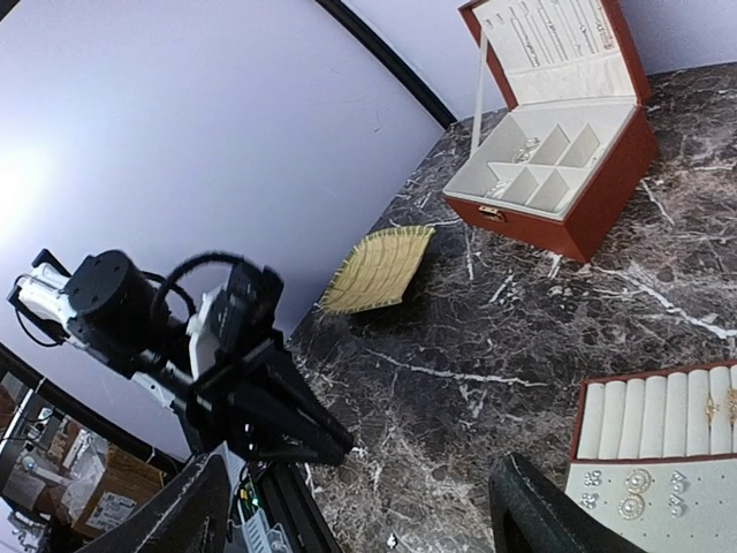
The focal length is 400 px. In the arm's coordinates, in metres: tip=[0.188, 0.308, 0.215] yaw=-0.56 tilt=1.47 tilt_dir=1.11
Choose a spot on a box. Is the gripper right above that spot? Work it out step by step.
Box: pixel (554, 175)
Spot straight below the gripper: below the picture
Offset right in the picture ≈ 0.139 m
Offset up in the picture ≈ 0.345 m
Picture right, in the arm's axes = (cos(yaw), sin(yaw)) = (cos(-0.56), sin(-0.56)) = (0.847, -0.531)
Picture up, in the arm's axes = (-sin(yaw), cos(yaw)) = (0.531, 0.847)
Move = offset right × picture right + offset up × picture up = 0.139 × (0.847, -0.531) + 0.345 × (0.531, 0.847) = (0.301, 0.218) m
Goal = tip + move = (0.188, 0.308) + (0.301, 0.218) = (0.489, 0.526) m
Length of the move = √(0.301² + 0.218²) = 0.372 m
Lined up (within 0.02 m)? 0.372 ≥ 0.02, so no
